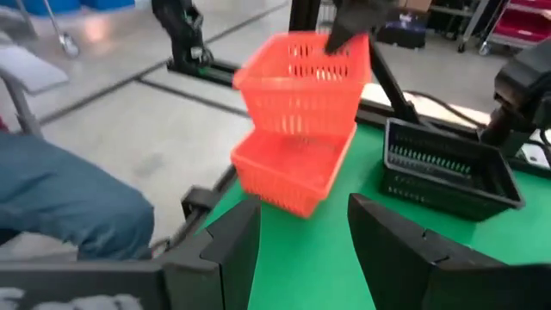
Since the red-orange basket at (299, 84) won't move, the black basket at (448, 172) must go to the left in the image to meet it.
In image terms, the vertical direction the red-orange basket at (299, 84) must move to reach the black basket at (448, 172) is down.
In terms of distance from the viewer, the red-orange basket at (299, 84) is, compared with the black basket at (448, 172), closer.
